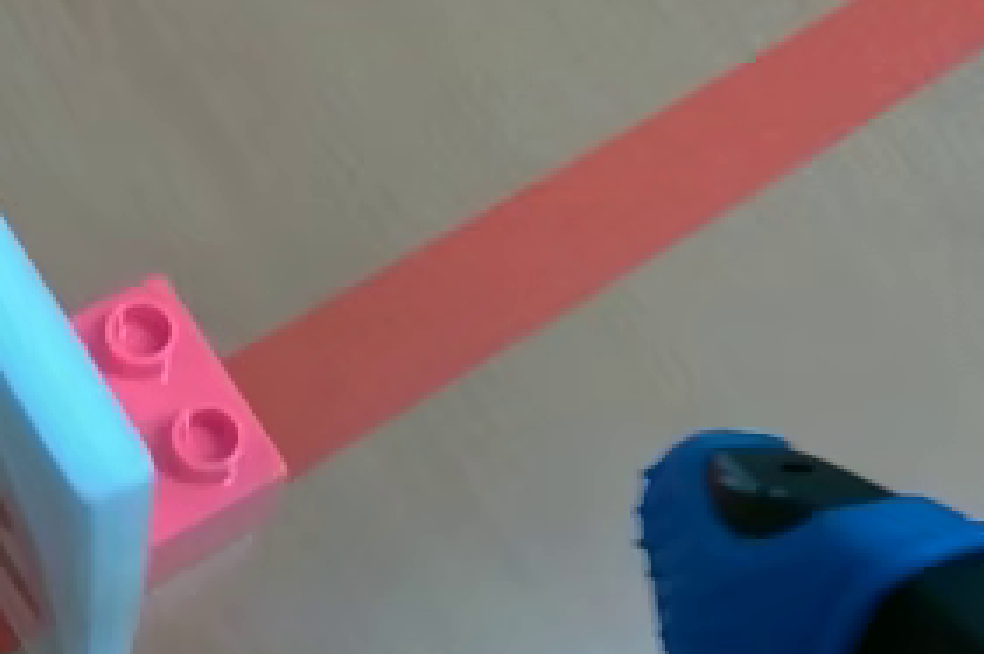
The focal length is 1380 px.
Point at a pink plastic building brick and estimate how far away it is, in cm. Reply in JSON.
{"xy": [218, 470], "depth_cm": 16.6}
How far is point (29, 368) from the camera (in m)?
0.090
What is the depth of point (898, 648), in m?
0.091
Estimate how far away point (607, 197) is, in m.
0.217
